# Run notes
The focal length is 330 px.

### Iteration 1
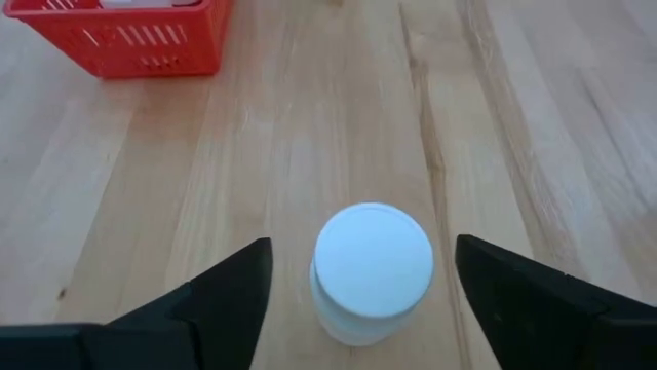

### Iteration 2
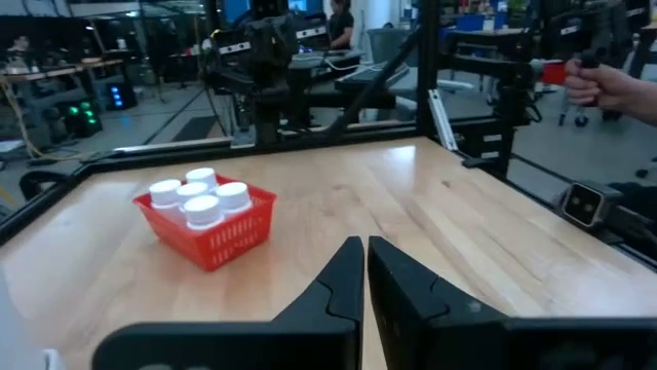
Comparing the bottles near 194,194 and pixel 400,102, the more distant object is pixel 400,102.
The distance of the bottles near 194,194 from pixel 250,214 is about 3 in.
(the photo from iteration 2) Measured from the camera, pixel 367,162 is 25 in away.
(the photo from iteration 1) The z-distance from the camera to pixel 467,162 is 8 in.
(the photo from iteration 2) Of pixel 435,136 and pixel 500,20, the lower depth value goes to pixel 435,136.
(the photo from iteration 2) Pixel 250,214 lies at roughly 15 in from the camera.
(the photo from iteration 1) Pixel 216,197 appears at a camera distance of 7 in.
